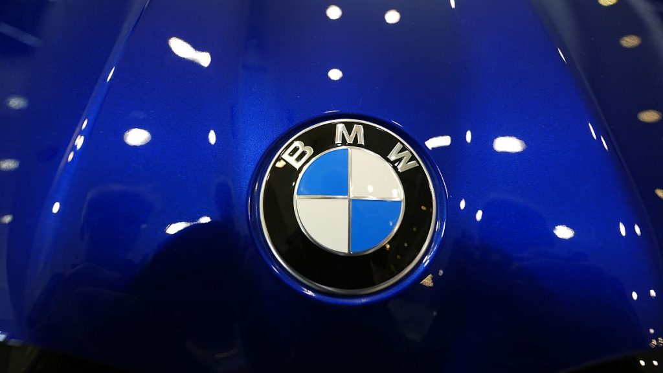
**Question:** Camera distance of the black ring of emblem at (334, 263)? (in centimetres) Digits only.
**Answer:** 29.8

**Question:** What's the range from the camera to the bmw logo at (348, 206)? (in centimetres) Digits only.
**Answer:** 29.9

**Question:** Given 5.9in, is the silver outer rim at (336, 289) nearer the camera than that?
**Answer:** nope

